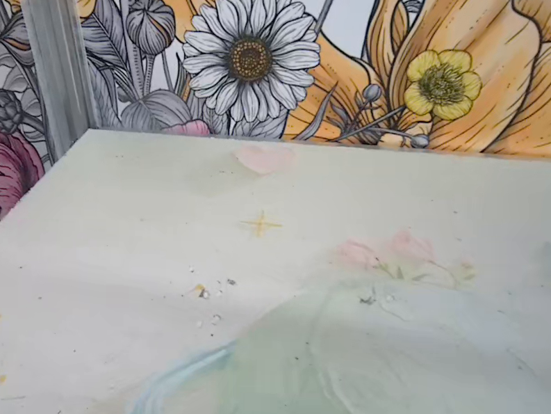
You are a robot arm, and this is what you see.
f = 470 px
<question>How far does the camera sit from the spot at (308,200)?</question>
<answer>The estimated depth of the spot at (308,200) from the camera is 14.4 in.</answer>
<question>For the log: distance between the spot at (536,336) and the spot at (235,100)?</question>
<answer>The distance from the spot at (536,336) to the spot at (235,100) is 12.3 in.</answer>
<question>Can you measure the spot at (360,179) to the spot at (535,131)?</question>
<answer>The spot at (535,131) lies at a distance from the spot at (360,179) of about 6.8 in.</answer>
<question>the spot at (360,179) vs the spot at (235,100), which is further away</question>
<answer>Given the spot at (360,179) and the spot at (235,100), the farther one from the lens is the spot at (235,100).</answer>
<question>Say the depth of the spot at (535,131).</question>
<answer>The z-distance from the camera to the spot at (535,131) is 18.3 in.</answer>
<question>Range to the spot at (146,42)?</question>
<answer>From where the picture was taken, the spot at (146,42) is about 17.7 in away.</answer>
